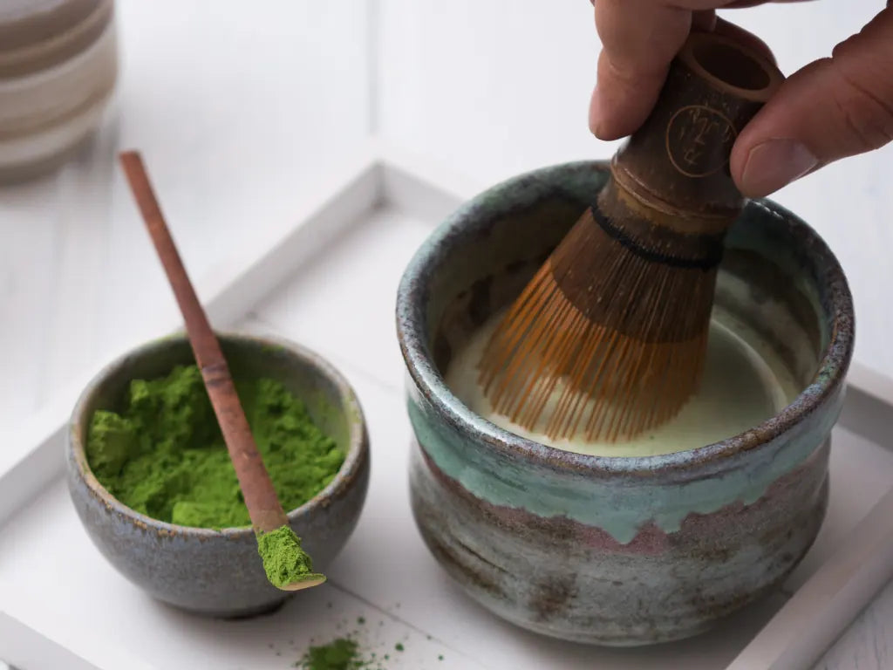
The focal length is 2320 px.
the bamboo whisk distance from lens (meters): 0.59
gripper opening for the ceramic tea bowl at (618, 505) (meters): 0.12
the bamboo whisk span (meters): 0.11
